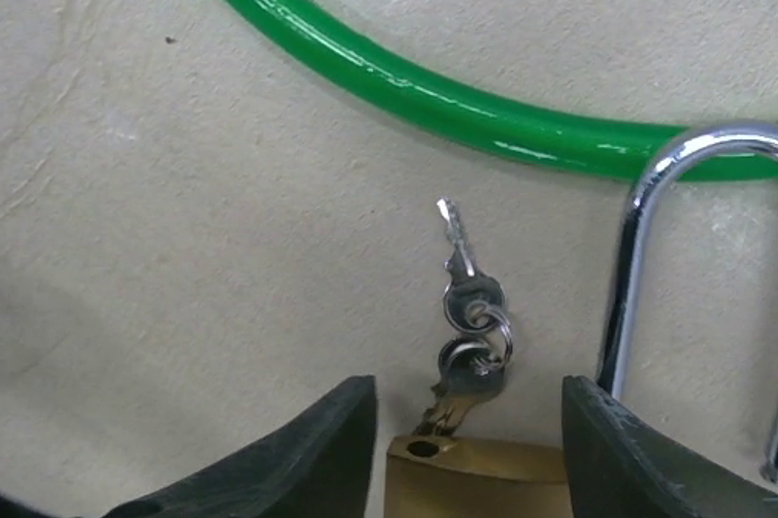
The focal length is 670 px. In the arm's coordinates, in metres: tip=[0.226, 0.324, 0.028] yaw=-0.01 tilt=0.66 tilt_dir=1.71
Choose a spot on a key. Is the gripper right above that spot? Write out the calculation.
Key: at (473, 377)
Going straight down, the gripper lands at: (472, 378)
Gap right in the image ≈ 0.000 m
Gap up in the image ≈ 0.000 m
Image right, in the arm's axes = (cos(yaw), sin(yaw)) = (cos(-0.01), sin(-0.01)) = (1.000, -0.010)
Image up, in the arm's axes = (-sin(yaw), cos(yaw)) = (0.010, 1.000)
Move = gap right × image right + gap up × image up = 0.000 × (1.000, -0.010) + 0.000 × (0.010, 1.000) = (0.000, 0.000) m
Target = tip + move = (0.226, 0.324) + (0.000, 0.000) = (0.226, 0.324) m
Length of the move = √(0.000² + 0.000²) = 0.000 m
Lined up (within 0.02 m)? 0.000 < 0.02, so yes
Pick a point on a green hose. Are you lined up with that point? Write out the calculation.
Green hose: at (522, 132)
Going straight down, the gripper lands at: (472, 378)
Gap right in the image ≈ 0.011 m
Gap up in the image ≈ 0.057 m
Image right, in the arm's axes = (cos(yaw), sin(yaw)) = (cos(-0.01), sin(-0.01)) = (1.000, -0.010)
Image up, in the arm's axes = (-sin(yaw), cos(yaw)) = (0.010, 1.000)
Move = gap right × image right + gap up × image up = 0.011 × (1.000, -0.010) + 0.057 × (0.010, 1.000) = (0.012, 0.057) m
Target = tip + move = (0.226, 0.324) + (0.012, 0.057) = (0.238, 0.381) m
Length of the move = √(0.012² + 0.057²) = 0.058 m
Lined up (within 0.02 m)? 0.058 ≥ 0.02, so no
